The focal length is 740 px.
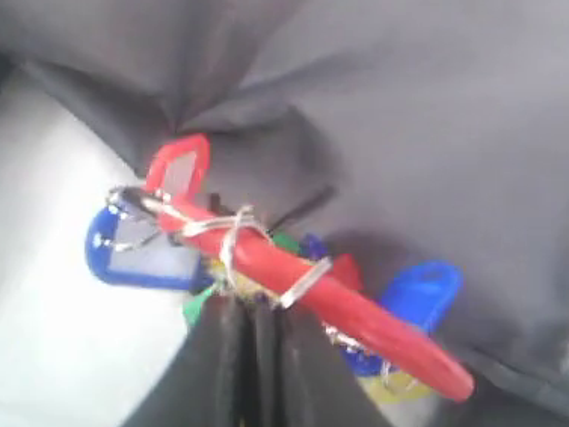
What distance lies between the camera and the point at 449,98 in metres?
0.28

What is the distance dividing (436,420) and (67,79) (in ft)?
0.67

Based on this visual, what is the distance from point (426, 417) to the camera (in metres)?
0.32

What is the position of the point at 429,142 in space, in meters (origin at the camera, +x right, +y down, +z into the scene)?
(0.052, -0.026, 0.269)

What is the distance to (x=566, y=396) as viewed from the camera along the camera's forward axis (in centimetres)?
26.4

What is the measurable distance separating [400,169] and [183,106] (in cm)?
9.2

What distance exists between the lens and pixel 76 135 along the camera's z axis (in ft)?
1.03

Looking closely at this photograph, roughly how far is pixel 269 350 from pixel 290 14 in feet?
0.79

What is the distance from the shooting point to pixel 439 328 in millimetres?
270

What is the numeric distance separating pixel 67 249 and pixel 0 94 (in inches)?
2.88

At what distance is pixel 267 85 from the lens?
29.3 centimetres

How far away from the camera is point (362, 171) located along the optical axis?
0.27 meters

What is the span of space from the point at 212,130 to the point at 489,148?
0.359ft

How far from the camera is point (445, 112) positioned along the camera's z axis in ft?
0.89

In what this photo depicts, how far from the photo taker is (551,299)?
0.26 m

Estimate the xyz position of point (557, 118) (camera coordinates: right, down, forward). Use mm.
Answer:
(97, -34, 269)

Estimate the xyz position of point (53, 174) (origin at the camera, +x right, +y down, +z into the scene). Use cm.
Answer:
(-9.8, -1.7, 31.1)
